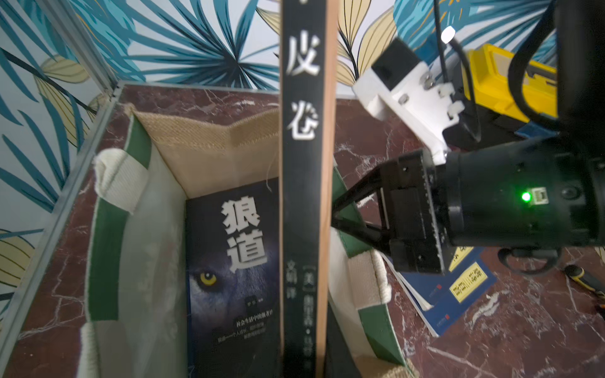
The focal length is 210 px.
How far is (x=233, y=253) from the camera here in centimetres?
27.2

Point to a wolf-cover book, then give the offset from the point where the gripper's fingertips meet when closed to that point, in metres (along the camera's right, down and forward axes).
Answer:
(229, 261), offset (-0.091, 0.036, 0.172)

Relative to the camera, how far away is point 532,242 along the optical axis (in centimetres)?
11.0

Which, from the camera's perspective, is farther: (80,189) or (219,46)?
(219,46)

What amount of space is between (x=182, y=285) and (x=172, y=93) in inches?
18.03

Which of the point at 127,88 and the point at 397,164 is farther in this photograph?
the point at 127,88

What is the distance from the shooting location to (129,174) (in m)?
0.172

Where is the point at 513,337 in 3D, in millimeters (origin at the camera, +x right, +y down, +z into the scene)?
(386, 255, 384)

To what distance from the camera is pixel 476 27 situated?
53.6 cm

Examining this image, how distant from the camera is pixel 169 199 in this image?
245 mm

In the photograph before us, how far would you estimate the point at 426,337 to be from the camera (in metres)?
0.362

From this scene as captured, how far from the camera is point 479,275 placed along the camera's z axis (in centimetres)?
41.8

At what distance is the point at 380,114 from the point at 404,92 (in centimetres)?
2.2

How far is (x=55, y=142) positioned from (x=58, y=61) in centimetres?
15.2

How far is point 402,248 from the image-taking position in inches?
5.32

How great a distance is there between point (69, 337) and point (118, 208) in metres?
0.279

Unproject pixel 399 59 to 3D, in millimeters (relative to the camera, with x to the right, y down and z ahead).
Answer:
(69, -86, 151)

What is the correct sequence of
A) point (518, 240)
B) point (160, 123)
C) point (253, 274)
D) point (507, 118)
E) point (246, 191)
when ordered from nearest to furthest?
point (518, 240) < point (160, 123) < point (253, 274) < point (246, 191) < point (507, 118)
